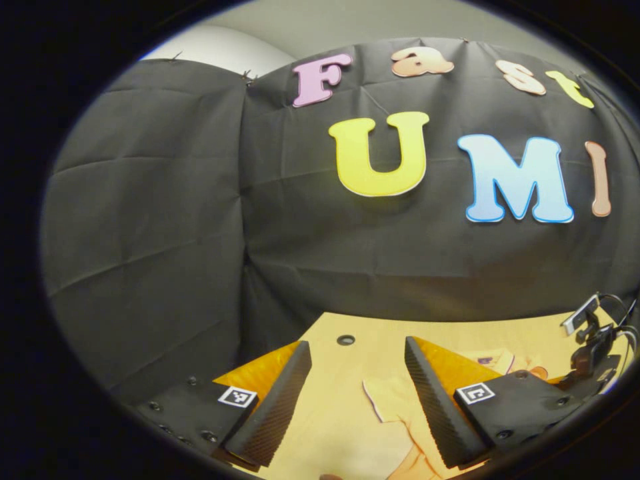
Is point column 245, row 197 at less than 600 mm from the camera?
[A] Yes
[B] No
[B]

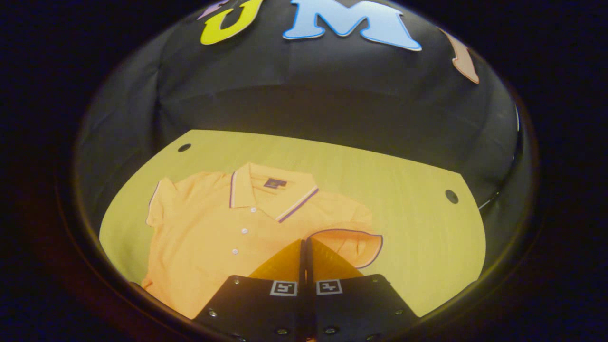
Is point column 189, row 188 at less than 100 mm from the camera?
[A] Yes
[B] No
[B]

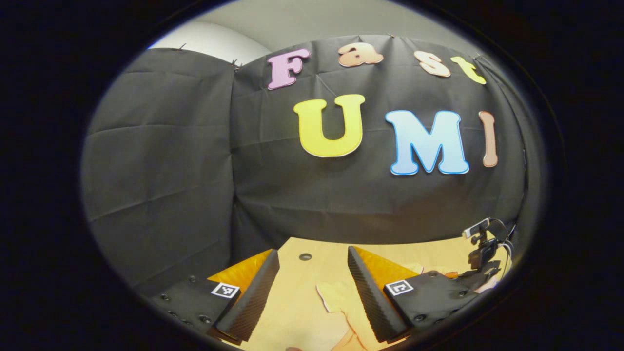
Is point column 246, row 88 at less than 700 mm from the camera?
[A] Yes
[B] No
[B]

